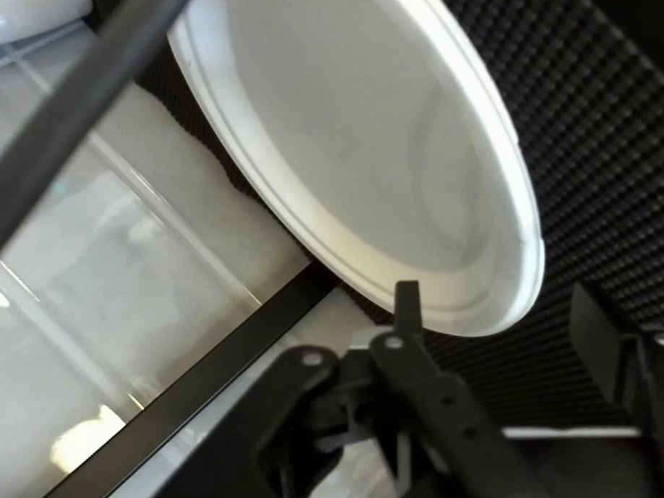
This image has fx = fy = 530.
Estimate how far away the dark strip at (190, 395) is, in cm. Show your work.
Physical size ≈ 2.4 cm
Edge pixels: (177, 380), (201, 408)
Apparent size = √((201 − 177)² + (408 − 380)²) = 37 px
Depth = focal length × physical size / apparent size = 530 × 2.4 / 37 = 34.4 cm
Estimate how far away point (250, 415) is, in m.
0.098
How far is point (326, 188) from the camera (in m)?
0.286
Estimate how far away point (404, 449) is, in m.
0.105
